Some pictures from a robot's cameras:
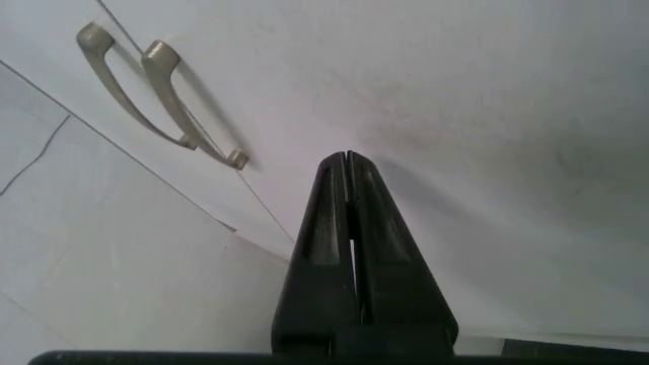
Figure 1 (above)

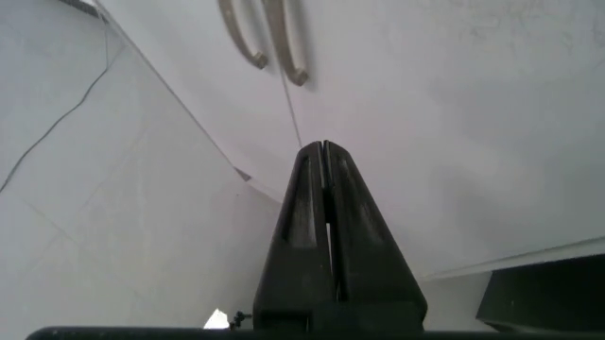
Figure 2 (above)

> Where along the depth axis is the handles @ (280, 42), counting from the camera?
Maybe 212 millimetres.
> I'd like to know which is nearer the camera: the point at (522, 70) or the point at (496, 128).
The point at (522, 70) is nearer the lens.
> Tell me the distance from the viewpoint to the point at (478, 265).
About 437 millimetres from the camera.
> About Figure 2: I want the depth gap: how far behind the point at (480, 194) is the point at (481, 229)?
By about 59 millimetres.
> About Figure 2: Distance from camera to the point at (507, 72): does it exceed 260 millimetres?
no
